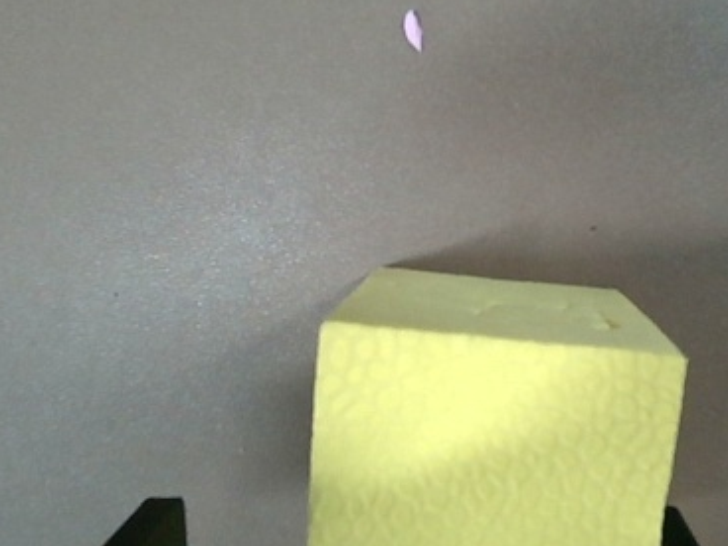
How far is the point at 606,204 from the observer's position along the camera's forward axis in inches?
6.92

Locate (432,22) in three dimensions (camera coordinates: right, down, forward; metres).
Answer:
(0.016, -0.059, 0.177)

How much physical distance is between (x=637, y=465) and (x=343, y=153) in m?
0.101

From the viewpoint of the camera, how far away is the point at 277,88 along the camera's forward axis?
18.6cm

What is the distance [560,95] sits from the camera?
17.4 centimetres

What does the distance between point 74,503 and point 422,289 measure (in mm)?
116

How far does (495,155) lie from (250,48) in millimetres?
64

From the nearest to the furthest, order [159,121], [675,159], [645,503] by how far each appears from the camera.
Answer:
[645,503] < [675,159] < [159,121]

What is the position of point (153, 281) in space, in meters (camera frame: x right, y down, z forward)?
(-0.052, 0.002, 0.200)

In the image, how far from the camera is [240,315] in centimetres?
19.7

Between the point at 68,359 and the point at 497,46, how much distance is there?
13.4cm

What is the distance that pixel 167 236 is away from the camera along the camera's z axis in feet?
0.647

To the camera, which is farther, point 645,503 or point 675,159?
point 675,159

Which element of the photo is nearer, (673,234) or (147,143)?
(673,234)

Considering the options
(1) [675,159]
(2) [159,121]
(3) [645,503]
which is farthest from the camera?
(2) [159,121]

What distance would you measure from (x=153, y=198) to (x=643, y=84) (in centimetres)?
12.2

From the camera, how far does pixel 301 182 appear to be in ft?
0.620

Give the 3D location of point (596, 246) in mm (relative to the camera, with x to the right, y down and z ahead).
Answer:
(55, -6, 178)

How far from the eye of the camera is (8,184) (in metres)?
0.203

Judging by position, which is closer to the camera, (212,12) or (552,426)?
(552,426)

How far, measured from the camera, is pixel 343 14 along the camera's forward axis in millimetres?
181

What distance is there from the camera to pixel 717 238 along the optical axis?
0.564ft

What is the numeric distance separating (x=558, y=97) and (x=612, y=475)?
9.1 centimetres
